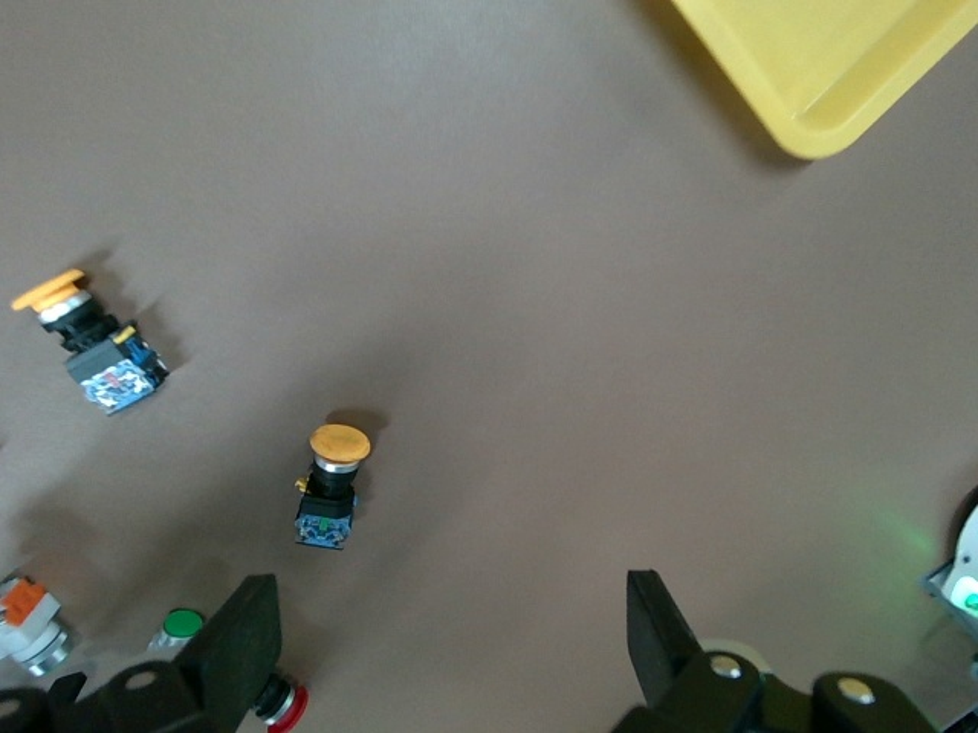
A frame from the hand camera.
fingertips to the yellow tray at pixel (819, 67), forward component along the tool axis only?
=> 220 millimetres
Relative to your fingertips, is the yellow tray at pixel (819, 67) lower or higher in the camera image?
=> higher
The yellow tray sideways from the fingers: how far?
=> right by 214 millimetres
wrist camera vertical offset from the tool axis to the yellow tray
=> up by 220 millimetres
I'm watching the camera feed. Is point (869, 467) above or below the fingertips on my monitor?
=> above
